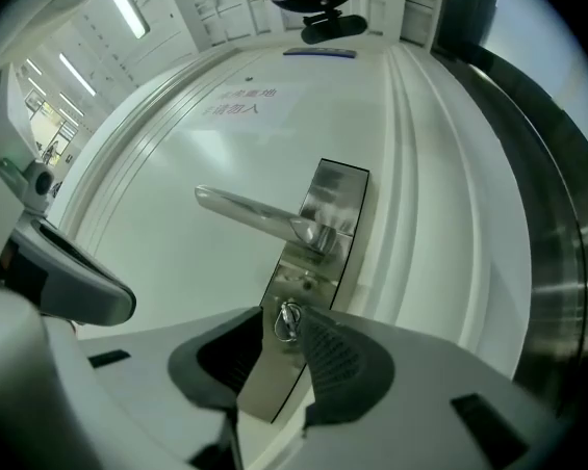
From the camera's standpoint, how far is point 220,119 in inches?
10.73

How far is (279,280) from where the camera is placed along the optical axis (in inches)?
6.12

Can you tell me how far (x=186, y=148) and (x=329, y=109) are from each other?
292 millimetres

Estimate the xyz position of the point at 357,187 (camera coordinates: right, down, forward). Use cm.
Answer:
(7.8, -5.8, 18.2)

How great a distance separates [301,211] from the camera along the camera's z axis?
0.180 meters

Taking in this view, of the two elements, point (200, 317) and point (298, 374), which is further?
point (200, 317)

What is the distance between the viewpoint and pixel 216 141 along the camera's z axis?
0.249m

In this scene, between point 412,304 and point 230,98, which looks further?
point 230,98

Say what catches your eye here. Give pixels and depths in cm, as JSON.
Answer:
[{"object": "key", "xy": [285, 320], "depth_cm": 14.2}, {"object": "lever handle", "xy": [256, 213], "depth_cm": 11.9}, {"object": "bare door panel", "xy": [174, 264], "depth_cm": 18.5}]

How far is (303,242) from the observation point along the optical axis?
117 millimetres

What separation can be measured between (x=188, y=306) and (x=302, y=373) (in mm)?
154

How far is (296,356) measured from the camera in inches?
5.13

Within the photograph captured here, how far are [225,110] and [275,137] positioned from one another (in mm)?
180

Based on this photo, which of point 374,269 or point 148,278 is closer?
point 374,269

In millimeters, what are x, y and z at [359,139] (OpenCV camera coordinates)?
(104, -147, 215)

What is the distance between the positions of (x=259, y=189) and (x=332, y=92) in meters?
0.289

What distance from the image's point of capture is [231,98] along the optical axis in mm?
299

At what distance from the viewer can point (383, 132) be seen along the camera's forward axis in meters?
0.216
